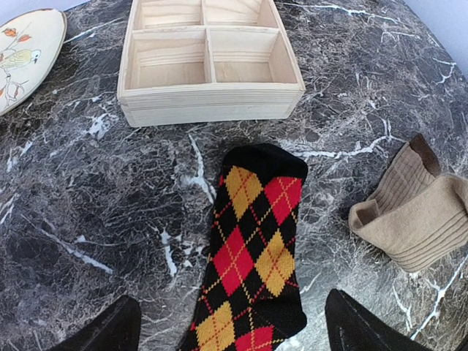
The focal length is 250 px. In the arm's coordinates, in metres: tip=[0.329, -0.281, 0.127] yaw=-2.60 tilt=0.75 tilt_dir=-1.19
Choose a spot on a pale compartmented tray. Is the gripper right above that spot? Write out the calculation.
Pale compartmented tray: at (179, 63)
Going straight down, the gripper lands at: (214, 283)
Error right in the image ≈ -0.040 m
Error up in the image ≈ 0.221 m
Image right, in the arm's axes = (cos(yaw), sin(yaw)) = (cos(-2.60), sin(-2.60)) = (-0.857, -0.516)
Image up, in the arm's axes = (-sin(yaw), cos(yaw)) = (0.516, -0.857)
Move = error right · image right + error up · image up = -0.040 · (-0.857, -0.516) + 0.221 · (0.516, -0.857) = (0.148, -0.169) m
Goal = tip + move = (0.329, -0.281) + (0.148, -0.169) = (0.477, -0.450) m
Length of the move = √(0.148² + (-0.169)²) = 0.225 m
Lined up (within 0.02 m)? 0.225 ≥ 0.02, so no
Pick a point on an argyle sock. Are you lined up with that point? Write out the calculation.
Argyle sock: at (249, 308)
Going straight down, the gripper lands at: (214, 283)
Error right in the image ≈ 0.029 m
Error up in the image ≈ -0.022 m
Image right, in the arm's axes = (cos(yaw), sin(yaw)) = (cos(-2.60), sin(-2.60)) = (-0.857, -0.516)
Image up, in the arm's axes = (-sin(yaw), cos(yaw)) = (0.516, -0.857)
Move = error right · image right + error up · image up = 0.029 · (-0.857, -0.516) + (-0.022) · (0.516, -0.857) = (-0.036, 0.004) m
Goal = tip + move = (0.329, -0.281) + (-0.036, 0.004) = (0.293, -0.277) m
Length of the move = √((-0.036)² + 0.004²) = 0.036 m
Lined up (within 0.02 m)? 0.036 ≥ 0.02, so no
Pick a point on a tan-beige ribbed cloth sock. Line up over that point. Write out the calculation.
Tan-beige ribbed cloth sock: at (414, 215)
Going straight down, the gripper lands at: (214, 283)
Error right in the image ≈ 0.167 m
Error up in the image ≈ 0.042 m
Image right, in the arm's axes = (cos(yaw), sin(yaw)) = (cos(-2.60), sin(-2.60)) = (-0.857, -0.516)
Image up, in the arm's axes = (-sin(yaw), cos(yaw)) = (0.516, -0.857)
Move = error right · image right + error up · image up = 0.167 · (-0.857, -0.516) + 0.042 · (0.516, -0.857) = (-0.121, -0.122) m
Goal = tip + move = (0.329, -0.281) + (-0.121, -0.122) = (0.208, -0.403) m
Length of the move = √((-0.121)² + (-0.122)²) = 0.172 m
Lined up before the move (within 0.02 m)? 0.172 ≥ 0.02, so no
